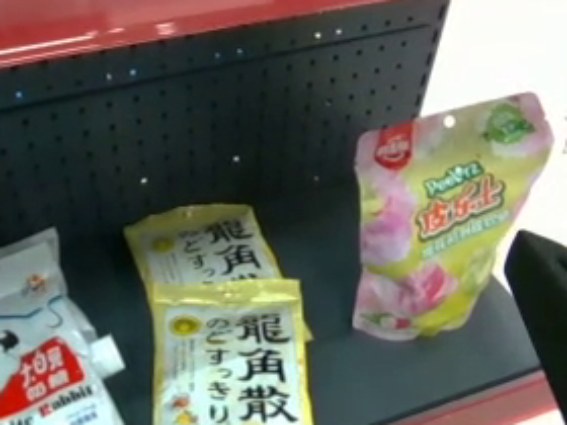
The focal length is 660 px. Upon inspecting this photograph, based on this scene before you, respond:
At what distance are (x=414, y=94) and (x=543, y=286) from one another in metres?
0.629

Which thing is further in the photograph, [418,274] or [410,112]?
[410,112]

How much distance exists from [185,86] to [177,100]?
15mm

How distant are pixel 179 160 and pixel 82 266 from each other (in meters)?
0.141

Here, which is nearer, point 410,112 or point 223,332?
point 223,332

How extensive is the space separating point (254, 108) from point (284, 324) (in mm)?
214

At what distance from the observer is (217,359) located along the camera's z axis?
54.2 cm

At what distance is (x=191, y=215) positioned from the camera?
679 mm

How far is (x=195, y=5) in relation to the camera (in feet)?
0.688

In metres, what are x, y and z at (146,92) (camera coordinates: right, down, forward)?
(-0.123, -0.106, 0.594)

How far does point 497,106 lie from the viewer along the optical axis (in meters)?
0.559

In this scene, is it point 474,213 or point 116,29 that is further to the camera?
point 474,213

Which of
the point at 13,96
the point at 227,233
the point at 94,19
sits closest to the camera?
the point at 94,19

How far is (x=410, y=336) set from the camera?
23.97 inches

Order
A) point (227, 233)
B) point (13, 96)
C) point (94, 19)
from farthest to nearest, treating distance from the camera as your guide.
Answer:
point (227, 233)
point (13, 96)
point (94, 19)

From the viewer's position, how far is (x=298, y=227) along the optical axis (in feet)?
2.298

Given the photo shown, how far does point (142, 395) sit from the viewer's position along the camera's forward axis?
52.9cm

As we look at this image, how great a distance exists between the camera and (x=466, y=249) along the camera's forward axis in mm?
573

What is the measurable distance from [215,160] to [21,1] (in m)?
0.481

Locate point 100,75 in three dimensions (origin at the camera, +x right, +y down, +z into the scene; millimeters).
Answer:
(-157, -116, 566)

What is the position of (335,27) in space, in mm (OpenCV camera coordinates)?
(45, -169, 641)

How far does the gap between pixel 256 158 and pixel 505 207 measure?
246 millimetres

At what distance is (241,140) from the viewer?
0.670 meters
